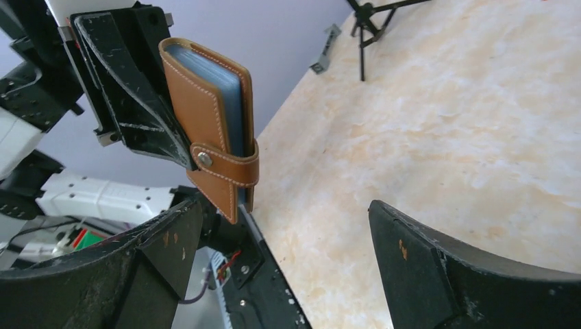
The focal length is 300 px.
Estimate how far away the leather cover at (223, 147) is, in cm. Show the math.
Physical size ≈ 10.1 cm
Edges: (200, 46), (237, 207)
Size in the image = sqrt((237 - 200)^2 + (207 - 46)^2) = 165 px
Depth = focal length * physical size / size in the image = 300 * 10.1 / 165 = 18.4 cm
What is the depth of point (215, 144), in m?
0.170
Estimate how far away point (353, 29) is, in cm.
65.2
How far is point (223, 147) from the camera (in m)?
0.165
